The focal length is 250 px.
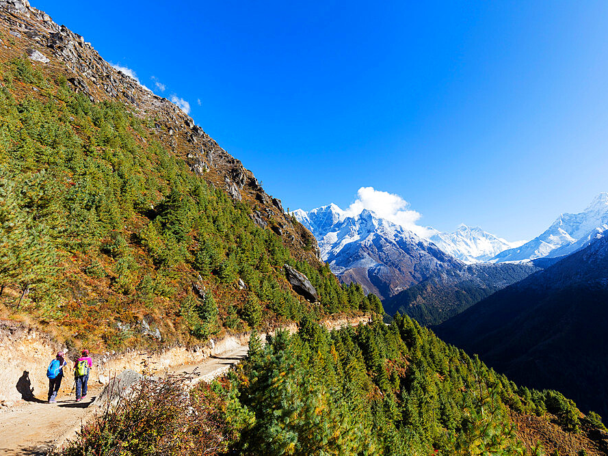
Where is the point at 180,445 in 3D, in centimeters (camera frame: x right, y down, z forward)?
(-311, 550, 650)

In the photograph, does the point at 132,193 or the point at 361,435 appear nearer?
the point at 361,435

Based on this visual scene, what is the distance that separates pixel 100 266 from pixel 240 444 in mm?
16967

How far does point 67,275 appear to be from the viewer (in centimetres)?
1745

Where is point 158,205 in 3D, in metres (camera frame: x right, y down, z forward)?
(-18.29, -2.84, 32.62)

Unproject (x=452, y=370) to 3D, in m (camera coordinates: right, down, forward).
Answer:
(34.23, 32.73, 56.00)

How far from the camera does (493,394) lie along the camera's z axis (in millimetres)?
10300

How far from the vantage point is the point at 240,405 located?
11.6m

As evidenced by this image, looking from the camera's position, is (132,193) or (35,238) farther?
(132,193)

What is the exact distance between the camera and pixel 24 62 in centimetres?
4047

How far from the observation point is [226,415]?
10.1 m

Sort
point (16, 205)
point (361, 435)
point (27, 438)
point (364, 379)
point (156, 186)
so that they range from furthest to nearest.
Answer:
point (156, 186) → point (364, 379) → point (16, 205) → point (361, 435) → point (27, 438)

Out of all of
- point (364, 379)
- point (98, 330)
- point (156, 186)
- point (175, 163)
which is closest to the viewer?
point (98, 330)

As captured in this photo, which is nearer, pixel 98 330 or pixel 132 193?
pixel 98 330

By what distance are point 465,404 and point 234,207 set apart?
56.9 m

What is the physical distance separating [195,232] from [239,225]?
501 inches

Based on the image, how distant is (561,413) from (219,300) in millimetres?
86436

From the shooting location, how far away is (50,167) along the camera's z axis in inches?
894

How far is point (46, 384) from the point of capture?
13444 millimetres

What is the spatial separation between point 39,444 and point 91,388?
890cm

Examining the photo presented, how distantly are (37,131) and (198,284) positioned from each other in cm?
2078

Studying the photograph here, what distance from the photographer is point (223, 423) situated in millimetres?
9574

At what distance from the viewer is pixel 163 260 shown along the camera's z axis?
26.1m
